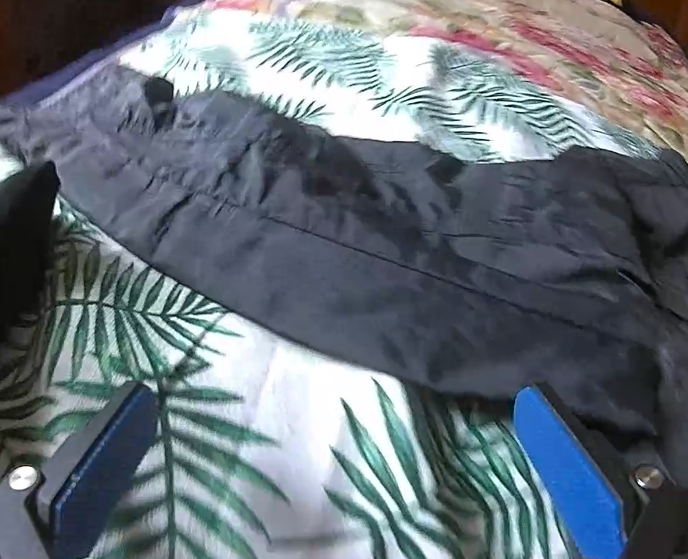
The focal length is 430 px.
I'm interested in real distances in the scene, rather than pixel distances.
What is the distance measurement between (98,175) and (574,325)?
9.32 inches

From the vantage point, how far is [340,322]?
158 mm

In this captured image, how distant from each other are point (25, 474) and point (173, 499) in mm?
54

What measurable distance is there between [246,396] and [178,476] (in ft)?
0.119

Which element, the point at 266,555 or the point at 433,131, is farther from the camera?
the point at 433,131

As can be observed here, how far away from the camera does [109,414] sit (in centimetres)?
8.4

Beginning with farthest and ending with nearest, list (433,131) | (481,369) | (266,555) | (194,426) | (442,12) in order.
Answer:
1. (442,12)
2. (433,131)
3. (481,369)
4. (194,426)
5. (266,555)

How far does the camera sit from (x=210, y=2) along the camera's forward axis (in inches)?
18.48

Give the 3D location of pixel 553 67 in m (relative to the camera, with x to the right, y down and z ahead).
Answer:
(0.302, -0.301, 0.502)

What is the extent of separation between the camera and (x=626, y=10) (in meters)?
1.024

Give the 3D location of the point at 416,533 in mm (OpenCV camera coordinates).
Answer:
(23, 78, 113)

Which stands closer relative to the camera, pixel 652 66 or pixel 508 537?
pixel 508 537

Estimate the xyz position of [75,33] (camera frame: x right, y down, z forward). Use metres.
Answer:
(-0.641, -0.583, 0.739)

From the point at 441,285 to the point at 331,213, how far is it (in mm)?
58

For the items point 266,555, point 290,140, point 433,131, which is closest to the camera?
point 266,555

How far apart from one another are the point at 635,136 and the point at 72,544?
57.7cm

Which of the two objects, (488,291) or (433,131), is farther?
(433,131)

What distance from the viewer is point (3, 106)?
8.51 inches

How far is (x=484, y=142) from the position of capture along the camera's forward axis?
297 mm

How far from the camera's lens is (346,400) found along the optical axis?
0.465ft

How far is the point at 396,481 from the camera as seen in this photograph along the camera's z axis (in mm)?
125

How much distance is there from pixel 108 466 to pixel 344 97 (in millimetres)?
292

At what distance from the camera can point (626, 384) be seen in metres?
0.142
